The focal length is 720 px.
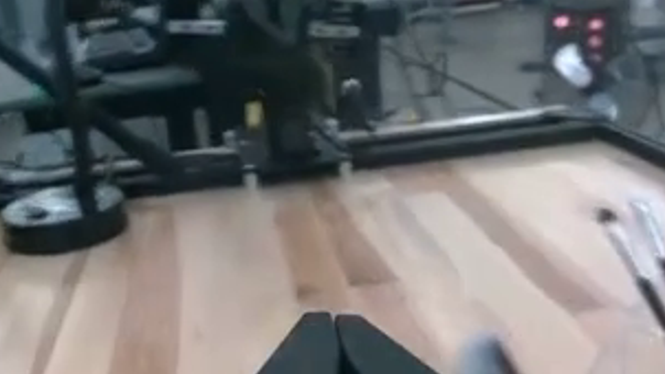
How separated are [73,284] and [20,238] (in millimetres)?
112

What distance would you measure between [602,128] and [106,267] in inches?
22.93

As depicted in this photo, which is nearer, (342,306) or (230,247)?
(342,306)

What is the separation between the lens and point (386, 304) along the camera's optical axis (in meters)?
0.517

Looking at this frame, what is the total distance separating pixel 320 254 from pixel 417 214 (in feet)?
0.393

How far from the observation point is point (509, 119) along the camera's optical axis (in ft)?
3.020

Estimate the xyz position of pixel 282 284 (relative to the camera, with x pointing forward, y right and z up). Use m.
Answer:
(0.557, -0.040, -0.077)

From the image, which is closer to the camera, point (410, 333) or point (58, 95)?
point (410, 333)

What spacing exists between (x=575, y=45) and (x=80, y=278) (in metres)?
3.596

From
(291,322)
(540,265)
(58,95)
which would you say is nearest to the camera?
(291,322)

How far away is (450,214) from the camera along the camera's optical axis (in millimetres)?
676

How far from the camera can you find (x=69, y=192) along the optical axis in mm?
728

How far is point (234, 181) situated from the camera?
0.801m

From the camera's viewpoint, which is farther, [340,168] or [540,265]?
[340,168]

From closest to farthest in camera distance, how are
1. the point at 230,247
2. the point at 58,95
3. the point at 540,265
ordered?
1. the point at 540,265
2. the point at 230,247
3. the point at 58,95

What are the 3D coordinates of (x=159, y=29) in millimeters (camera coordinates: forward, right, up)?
(613, -150, 136)

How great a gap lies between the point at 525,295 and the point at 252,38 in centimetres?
30.0

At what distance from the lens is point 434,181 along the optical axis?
768mm

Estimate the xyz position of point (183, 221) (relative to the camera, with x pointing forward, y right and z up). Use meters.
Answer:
(0.704, -0.149, -0.034)

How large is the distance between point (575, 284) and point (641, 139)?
0.336m

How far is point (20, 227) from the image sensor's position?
0.652 m

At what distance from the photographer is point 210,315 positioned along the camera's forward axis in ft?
1.695

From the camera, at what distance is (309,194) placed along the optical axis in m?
0.749
